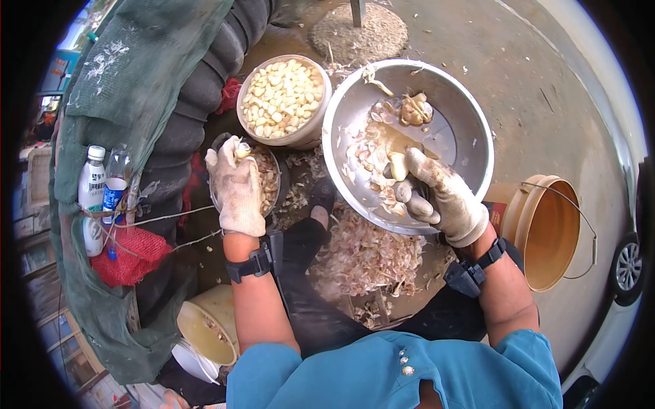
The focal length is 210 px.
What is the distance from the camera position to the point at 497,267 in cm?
21.3

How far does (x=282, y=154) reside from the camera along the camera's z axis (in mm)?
734

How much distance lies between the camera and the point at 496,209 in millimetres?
471

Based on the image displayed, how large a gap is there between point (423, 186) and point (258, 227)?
0.684ft

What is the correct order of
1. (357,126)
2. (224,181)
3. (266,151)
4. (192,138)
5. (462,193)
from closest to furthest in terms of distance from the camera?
(462,193)
(224,181)
(357,126)
(192,138)
(266,151)

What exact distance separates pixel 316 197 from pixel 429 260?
0.487 metres

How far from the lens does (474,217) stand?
211 millimetres

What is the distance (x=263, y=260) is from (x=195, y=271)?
2.780 ft

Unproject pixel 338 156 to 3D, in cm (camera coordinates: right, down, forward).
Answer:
(0.6, -9.1, 35.8)

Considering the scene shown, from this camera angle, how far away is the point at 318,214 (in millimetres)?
678

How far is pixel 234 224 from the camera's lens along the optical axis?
8.94 inches

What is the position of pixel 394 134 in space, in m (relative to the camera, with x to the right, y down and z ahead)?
(0.127, -0.156, 0.408)

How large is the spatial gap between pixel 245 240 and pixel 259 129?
0.377 meters

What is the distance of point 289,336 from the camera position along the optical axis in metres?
0.299

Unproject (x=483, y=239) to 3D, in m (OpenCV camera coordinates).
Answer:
(0.192, 0.039, 0.218)

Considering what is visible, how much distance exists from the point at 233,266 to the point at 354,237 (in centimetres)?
45.7

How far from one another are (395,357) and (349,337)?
6.20 inches

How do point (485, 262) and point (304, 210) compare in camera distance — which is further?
point (304, 210)

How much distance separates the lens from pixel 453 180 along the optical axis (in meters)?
0.208

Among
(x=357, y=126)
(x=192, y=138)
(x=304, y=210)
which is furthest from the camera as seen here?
(x=304, y=210)

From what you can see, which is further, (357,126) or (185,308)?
(185,308)

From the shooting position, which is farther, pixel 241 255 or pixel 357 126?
pixel 357 126

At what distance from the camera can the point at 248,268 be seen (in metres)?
0.243
